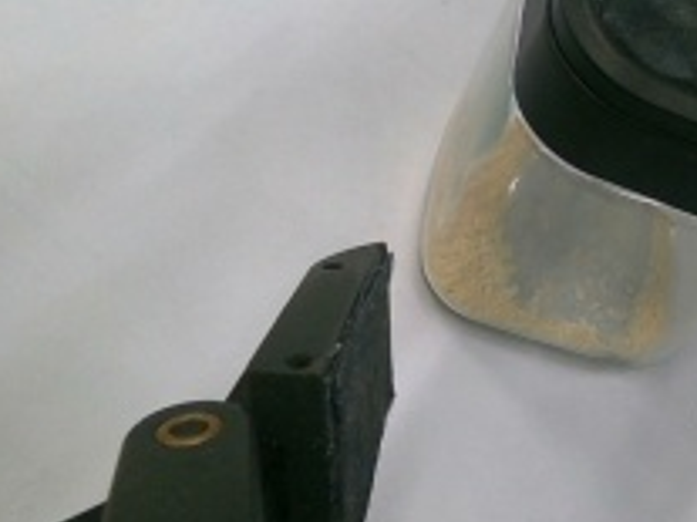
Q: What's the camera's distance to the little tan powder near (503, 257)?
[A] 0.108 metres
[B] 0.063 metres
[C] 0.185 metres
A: C
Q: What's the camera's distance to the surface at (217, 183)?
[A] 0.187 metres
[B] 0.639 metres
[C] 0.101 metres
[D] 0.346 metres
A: A
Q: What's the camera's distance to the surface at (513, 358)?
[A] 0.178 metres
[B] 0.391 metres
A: A
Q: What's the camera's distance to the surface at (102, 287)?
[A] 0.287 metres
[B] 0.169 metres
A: B
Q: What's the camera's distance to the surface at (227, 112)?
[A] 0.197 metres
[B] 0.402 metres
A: A
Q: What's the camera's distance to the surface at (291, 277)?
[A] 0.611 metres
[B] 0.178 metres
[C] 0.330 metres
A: B
